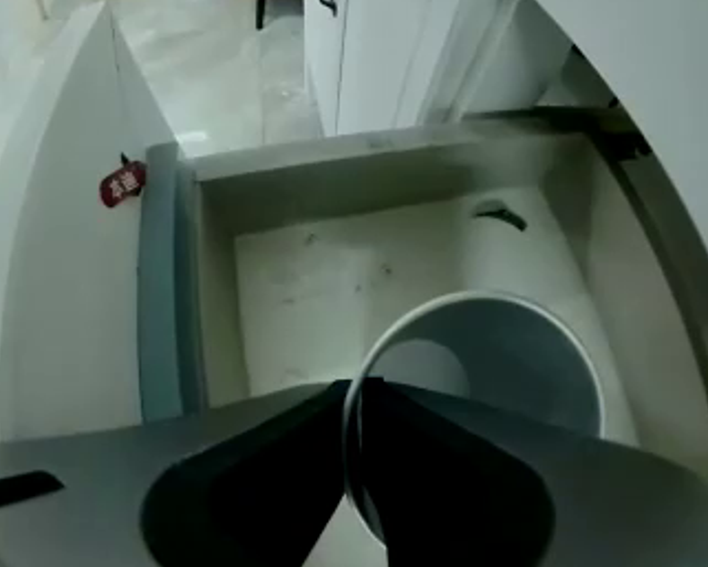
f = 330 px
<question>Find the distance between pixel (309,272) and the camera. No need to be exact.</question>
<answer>Depth: 7 in.</answer>
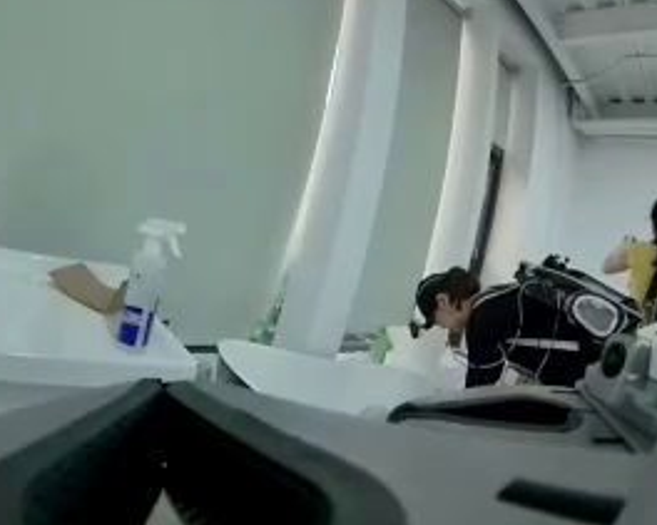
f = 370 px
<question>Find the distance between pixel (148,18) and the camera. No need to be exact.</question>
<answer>Depth: 39 in.</answer>
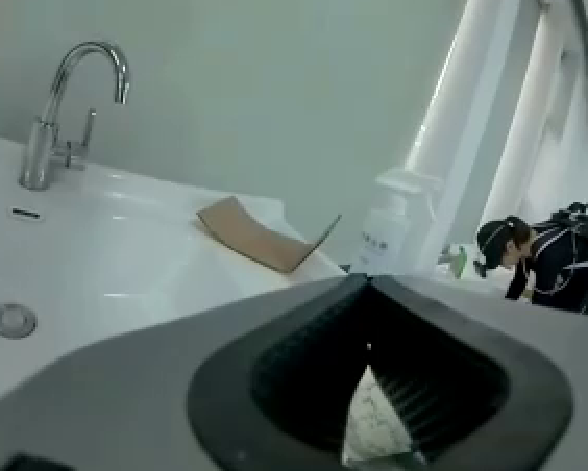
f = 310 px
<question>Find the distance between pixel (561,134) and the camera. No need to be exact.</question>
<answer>Depth: 94 in.</answer>
